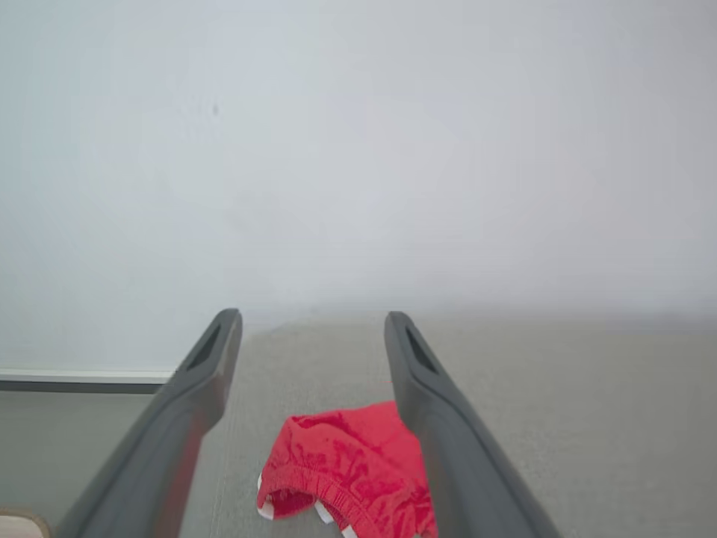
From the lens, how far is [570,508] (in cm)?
32.9

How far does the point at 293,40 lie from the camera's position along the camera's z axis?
0.42 m

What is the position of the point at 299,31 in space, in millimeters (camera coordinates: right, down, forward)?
(-67, -265, 417)

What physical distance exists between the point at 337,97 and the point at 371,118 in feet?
0.16

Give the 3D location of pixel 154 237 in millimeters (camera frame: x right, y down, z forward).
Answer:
(-304, -47, 515)

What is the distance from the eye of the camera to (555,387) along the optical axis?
0.46m

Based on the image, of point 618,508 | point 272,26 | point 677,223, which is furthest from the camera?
point 677,223

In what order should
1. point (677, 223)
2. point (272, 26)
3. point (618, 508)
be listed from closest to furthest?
1. point (618, 508)
2. point (272, 26)
3. point (677, 223)

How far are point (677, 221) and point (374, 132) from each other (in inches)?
16.92

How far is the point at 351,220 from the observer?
52.7 cm

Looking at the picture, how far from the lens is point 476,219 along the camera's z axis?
21.02 inches

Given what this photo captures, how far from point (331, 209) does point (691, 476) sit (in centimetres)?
49.8

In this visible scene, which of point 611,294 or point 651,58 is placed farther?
point 611,294

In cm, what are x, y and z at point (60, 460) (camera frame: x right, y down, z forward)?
(-58.8, 37.7, 61.6)

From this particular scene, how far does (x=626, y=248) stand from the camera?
55.1cm

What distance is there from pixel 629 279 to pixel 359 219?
0.42 m

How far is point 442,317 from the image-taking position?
59.1 centimetres

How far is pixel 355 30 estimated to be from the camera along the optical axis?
41.9cm

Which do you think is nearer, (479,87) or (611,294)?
(479,87)

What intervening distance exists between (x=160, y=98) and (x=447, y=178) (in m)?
0.38

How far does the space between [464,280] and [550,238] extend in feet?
0.42

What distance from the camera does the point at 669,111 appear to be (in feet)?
1.52

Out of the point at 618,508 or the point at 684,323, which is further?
the point at 684,323
